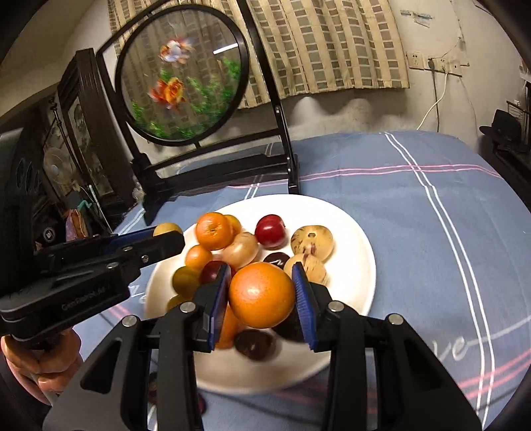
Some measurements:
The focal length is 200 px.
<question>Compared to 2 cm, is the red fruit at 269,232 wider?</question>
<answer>yep</answer>
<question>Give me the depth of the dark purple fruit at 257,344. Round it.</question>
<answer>It's 13 cm away.</answer>
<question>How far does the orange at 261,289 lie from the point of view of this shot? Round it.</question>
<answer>I'd estimate 10 cm.</answer>
